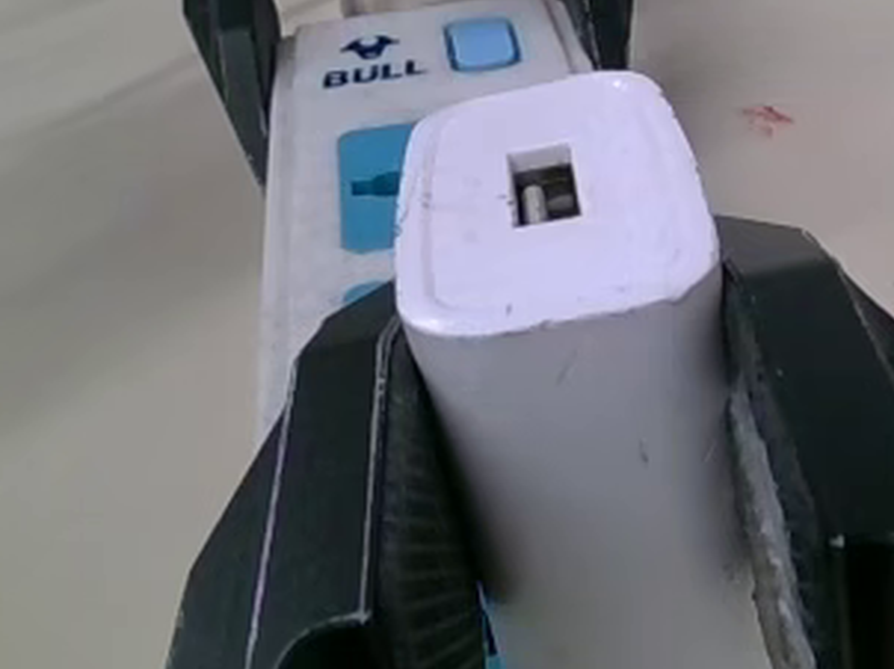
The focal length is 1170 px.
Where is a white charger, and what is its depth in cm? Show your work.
Pixel: (575, 338)
Endpoints: (455, 447), (725, 393)
Span in pixels = sqrt((725 - 455)**2 + (447 - 393)**2) = 275 px
Real span ~ 1.9 cm
Depth = focal length * real span / span in pixels = 1170 * 1.9 / 275 = 8.1 cm
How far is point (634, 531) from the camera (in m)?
0.083
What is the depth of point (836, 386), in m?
0.068
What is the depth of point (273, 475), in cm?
7.0
